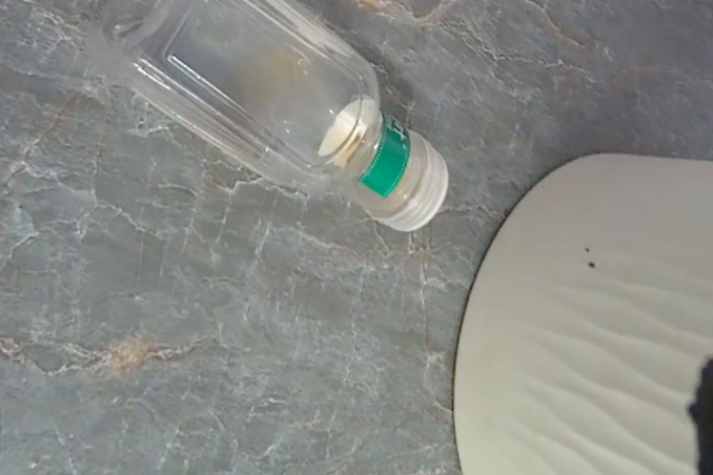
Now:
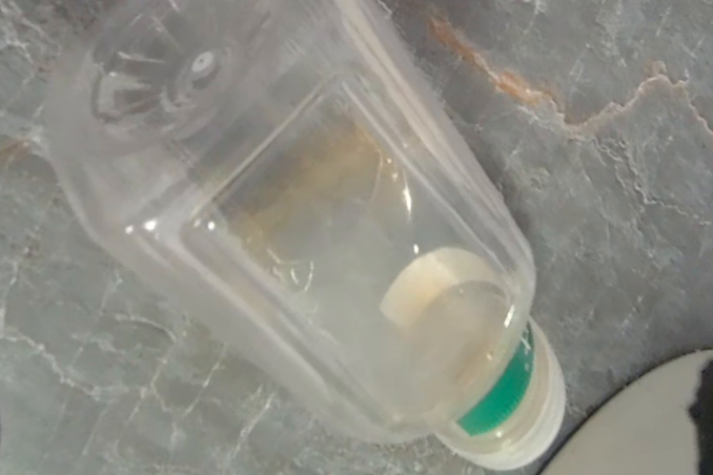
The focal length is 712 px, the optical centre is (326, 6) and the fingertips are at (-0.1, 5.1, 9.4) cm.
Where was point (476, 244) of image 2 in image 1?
[336, 75]
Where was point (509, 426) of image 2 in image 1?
[407, 189]
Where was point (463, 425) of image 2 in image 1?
[369, 185]
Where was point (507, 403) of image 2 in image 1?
[396, 171]
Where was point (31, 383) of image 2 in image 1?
[119, 232]
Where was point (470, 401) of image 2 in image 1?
[364, 168]
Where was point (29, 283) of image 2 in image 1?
[104, 172]
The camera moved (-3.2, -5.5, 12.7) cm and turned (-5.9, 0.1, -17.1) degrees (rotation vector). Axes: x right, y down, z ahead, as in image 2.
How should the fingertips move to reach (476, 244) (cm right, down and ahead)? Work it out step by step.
Match in image 1: (336, 75)
Lens distortion: small
With the camera's turn undone = (336, 75) rotated by (5.9, -0.1, 17.1) degrees = (325, 2)
Parallax in y = 2 - 244 = -242 px
Pixels from centre = 2 - 6 = -4 px
Depth = (focal length · move down - pixels from centre · move ahead) / parallax = (712 · (-5.5) - (-4) · 12.7) / (-242) = (-3916 - (-50.8)) / (-242) = -3865.2 / (-242) = 16.0 cm
Right of the camera ≈ 3.4 cm
Down from the camera ≈ 5.0 cm
From the fingertips = (right, down, depth) - fingertips = (3.4, 5.0, 16.0) - (-0.1, 5.1, 9.4) = (3.5, -0.1, 6.6) cm
Would closing now pinch that exact spot? no
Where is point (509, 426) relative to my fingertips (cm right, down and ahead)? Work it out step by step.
Match in image 1: (407, 189)
Lens distortion: small
With the camera's turn undone = (407, 189) rotated by (5.9, -0.1, 17.1) degrees = (359, 129)
Parallax in y = 129 - 426 = -297 px
Pixels from centre = 129 - 6 = 123 px
Depth = (focal length · move down - pixels from centre · move ahead) / parallax = (712 · (-5.5) - 123 · 12.7) / (-297) = (-3916 - 1562.1) / (-297) = -5478.1 / (-297) = 18.4 cm
Right of the camera ≈ 4.8 cm
Down from the camera ≈ 10.1 cm
From the fingertips = (right, down, depth) - fingertips = (4.8, 10.1, 18.4) - (-0.1, 5.1, 9.4) = (4.9, 5.0, 9.0) cm
Would closing now pinch that exact spot? no
